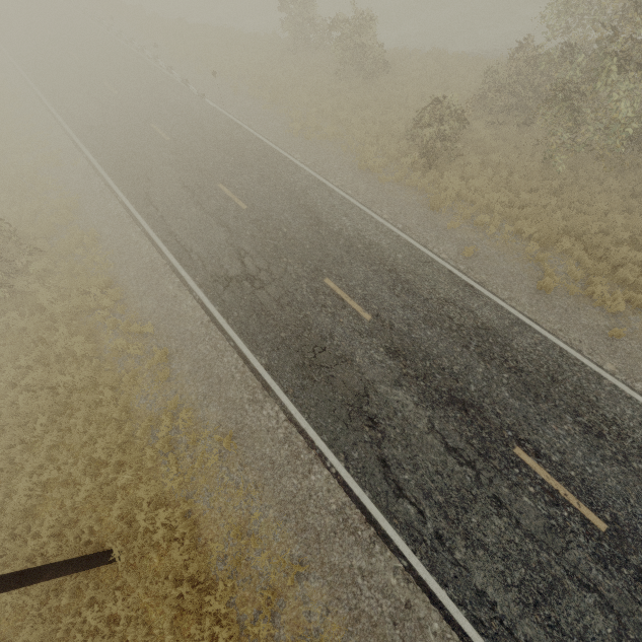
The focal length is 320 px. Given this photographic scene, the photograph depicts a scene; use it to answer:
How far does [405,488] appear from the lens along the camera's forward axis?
7901 mm

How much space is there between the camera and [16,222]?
1425 centimetres

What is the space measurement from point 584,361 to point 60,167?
944 inches

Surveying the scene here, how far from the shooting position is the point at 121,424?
961cm

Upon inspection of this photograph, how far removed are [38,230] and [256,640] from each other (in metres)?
16.5

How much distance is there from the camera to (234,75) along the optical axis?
2037 cm

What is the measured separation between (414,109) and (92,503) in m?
21.3

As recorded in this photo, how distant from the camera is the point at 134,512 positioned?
8.24 metres

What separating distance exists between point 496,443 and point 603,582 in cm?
311

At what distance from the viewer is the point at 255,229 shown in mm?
12933

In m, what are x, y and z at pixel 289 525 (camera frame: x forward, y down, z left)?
(7.85, 4.96, 0.76)

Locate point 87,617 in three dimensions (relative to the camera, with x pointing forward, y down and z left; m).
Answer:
(7.09, 6.46, 5.08)

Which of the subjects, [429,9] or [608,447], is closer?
[608,447]

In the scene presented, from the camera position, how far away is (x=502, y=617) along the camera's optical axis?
6.58m

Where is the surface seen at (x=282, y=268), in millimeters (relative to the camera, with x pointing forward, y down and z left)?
(11784, -1911, 1395)

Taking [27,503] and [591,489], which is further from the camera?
[27,503]

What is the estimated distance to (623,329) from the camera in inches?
384

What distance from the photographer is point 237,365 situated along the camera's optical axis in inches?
400

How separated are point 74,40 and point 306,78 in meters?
20.6

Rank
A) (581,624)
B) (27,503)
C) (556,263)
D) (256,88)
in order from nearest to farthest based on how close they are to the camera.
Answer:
(581,624)
(27,503)
(556,263)
(256,88)

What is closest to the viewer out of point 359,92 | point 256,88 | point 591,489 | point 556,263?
point 591,489

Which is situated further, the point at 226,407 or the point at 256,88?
the point at 256,88
